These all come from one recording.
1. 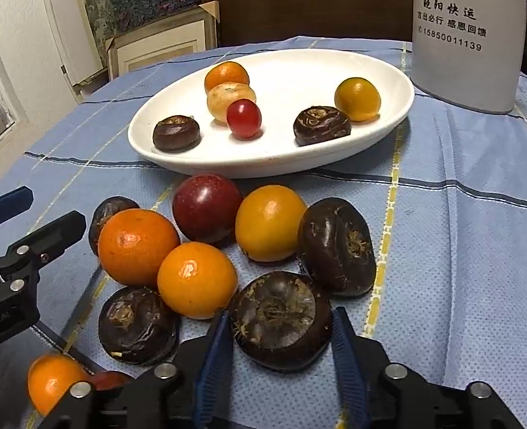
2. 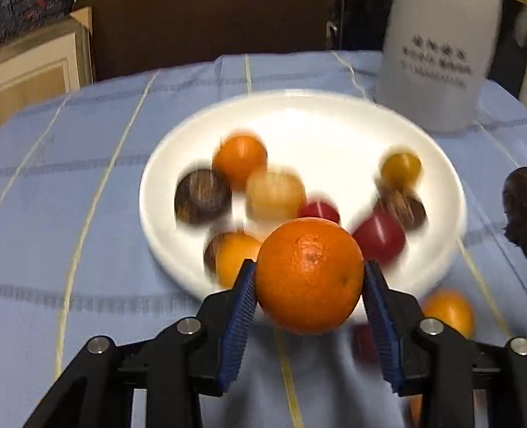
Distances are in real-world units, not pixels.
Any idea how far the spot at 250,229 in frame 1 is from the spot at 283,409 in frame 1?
3.3 inches
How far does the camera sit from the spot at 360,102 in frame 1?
8.2 inches
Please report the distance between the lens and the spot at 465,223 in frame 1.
5.7 inches
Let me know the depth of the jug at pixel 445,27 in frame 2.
9.4 inches
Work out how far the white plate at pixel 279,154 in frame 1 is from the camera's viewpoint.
6.2 inches
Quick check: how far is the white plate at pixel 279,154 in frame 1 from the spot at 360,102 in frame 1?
3.9 inches
